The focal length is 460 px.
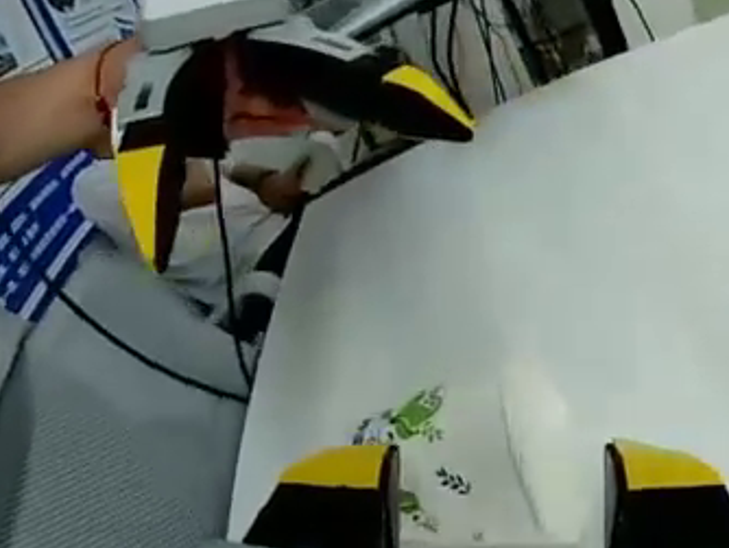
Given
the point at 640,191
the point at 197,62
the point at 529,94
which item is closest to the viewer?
the point at 197,62

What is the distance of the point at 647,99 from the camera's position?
0.29 meters

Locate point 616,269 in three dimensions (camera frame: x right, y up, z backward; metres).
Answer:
(0.127, 0.001, -0.209)

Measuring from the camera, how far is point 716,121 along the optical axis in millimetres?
228

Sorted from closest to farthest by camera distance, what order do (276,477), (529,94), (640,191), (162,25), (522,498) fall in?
(522,498), (162,25), (640,191), (276,477), (529,94)

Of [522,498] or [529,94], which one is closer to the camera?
[522,498]

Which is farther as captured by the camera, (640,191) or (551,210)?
(551,210)

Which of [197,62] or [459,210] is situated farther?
[459,210]

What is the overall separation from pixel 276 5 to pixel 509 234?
0.641ft

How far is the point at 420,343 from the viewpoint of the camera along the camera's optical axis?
0.858 feet

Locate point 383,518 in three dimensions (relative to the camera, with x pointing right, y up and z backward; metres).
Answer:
(0.001, -0.047, -0.081)

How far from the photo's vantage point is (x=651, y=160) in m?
0.24

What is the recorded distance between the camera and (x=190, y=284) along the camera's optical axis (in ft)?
3.05

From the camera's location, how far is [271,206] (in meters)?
1.02

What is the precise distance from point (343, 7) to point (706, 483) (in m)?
4.35

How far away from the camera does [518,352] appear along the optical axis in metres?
0.21

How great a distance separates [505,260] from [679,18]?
6.299 ft

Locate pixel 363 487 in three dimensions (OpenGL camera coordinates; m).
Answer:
(-0.003, -0.046, -0.092)

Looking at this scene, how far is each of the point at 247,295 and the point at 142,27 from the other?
63.7cm

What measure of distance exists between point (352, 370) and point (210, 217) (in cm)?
79.0

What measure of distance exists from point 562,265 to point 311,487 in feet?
0.64

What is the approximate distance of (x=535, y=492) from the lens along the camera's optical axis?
0.367 feet

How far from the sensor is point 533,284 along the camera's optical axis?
0.784ft
